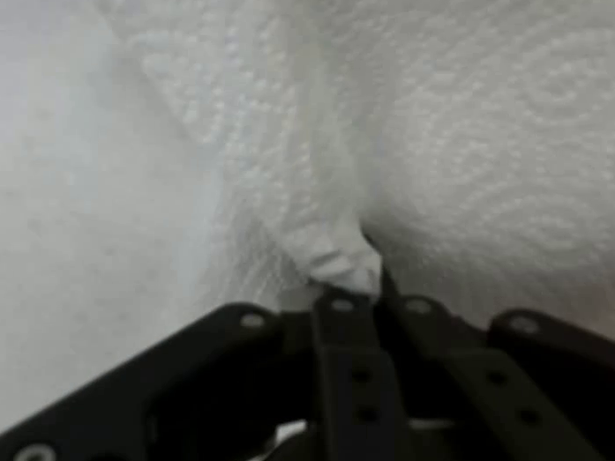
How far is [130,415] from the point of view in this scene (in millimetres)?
93

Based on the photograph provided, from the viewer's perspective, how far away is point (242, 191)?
0.151m

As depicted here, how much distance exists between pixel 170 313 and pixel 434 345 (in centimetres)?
9.1

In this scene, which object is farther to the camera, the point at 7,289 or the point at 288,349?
the point at 7,289

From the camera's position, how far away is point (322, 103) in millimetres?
141

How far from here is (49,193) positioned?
0.163 m

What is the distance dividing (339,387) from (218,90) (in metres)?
0.072

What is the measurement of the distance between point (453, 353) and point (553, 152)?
0.197 ft

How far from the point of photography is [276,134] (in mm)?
140

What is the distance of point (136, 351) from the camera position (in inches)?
7.60

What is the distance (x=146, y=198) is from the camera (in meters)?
0.165

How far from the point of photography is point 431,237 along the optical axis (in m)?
0.160

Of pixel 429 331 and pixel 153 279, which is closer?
pixel 429 331

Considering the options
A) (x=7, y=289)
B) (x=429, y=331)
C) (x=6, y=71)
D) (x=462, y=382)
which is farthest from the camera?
(x=7, y=289)

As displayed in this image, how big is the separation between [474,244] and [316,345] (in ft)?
0.207

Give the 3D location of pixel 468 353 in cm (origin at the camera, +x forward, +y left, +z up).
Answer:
(10.9, -2.6, -2.0)

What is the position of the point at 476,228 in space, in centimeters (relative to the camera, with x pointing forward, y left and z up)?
(15.7, -3.9, 0.1)

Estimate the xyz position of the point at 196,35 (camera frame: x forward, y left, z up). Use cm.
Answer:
(13.3, 2.3, 4.1)

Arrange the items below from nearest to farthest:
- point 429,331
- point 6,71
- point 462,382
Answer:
point 462,382 < point 429,331 < point 6,71

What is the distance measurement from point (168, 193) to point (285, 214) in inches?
1.40

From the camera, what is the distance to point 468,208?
6.07 inches

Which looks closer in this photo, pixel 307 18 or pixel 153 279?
pixel 307 18

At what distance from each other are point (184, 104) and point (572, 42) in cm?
8.1
